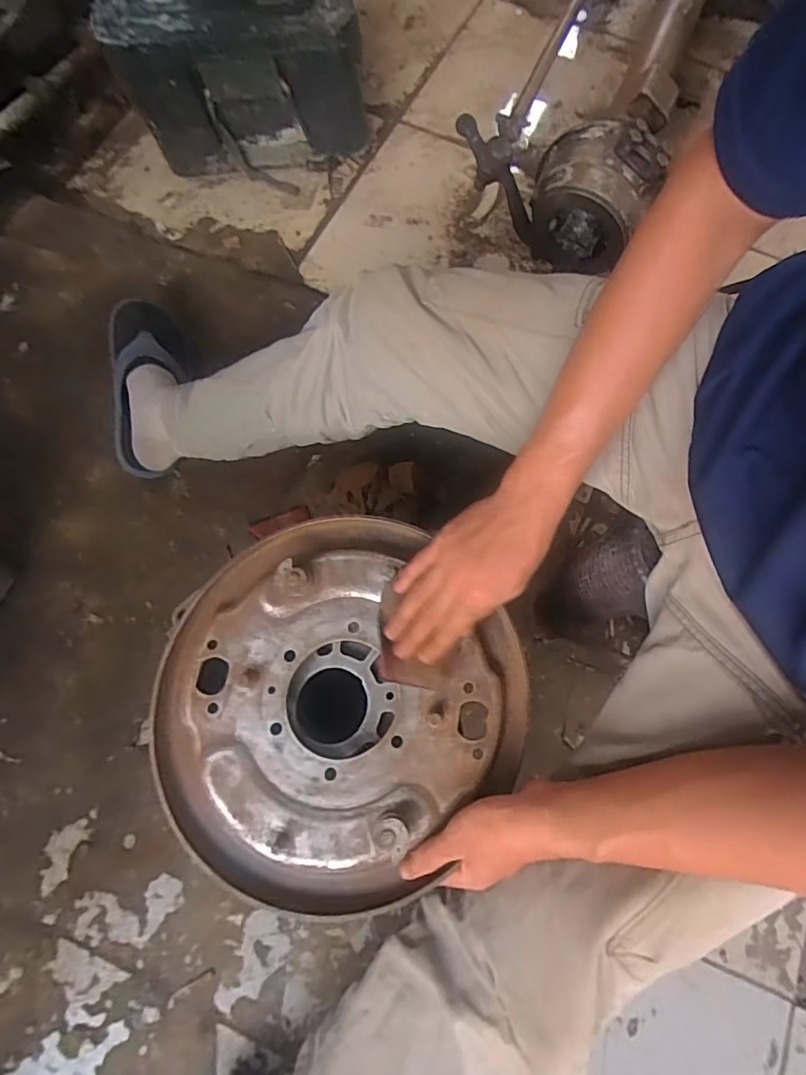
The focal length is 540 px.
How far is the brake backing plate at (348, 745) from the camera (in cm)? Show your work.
Edge pixels: (338, 516), (338, 918)
Physical size: about 33.3 cm
Apparent size = 918 - 516 = 402 px
Distance from the camera = focal length * physical size / apparent size = 540 * 33.3 / 402 = 44.7 cm
